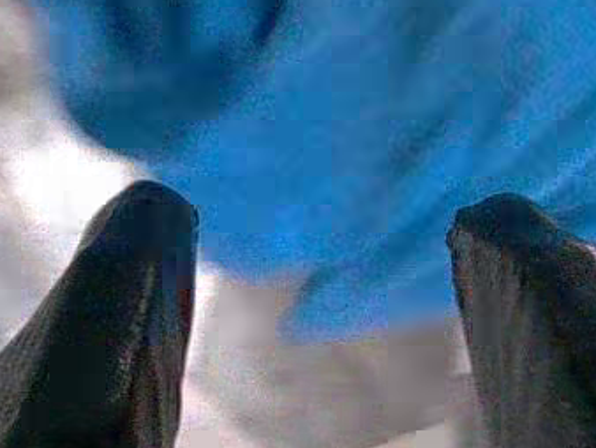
the point at (508, 201)/the point at (231, 420) farther from lens: The point at (231, 420).
the point at (408, 441) depth: 101 centimeters.
the point at (561, 297) distance from the point at (408, 441): 99 centimeters.
the point at (561, 297) observed depth: 7 centimeters.
